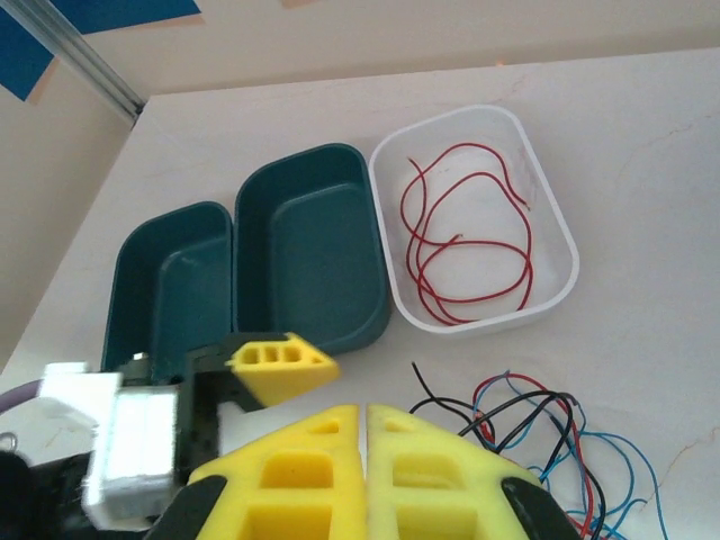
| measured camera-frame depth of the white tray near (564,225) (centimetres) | 38.3 |
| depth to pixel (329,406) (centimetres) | 44.9 |
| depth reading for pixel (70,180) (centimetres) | 75.6 |
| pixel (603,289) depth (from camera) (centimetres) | 41.3 |
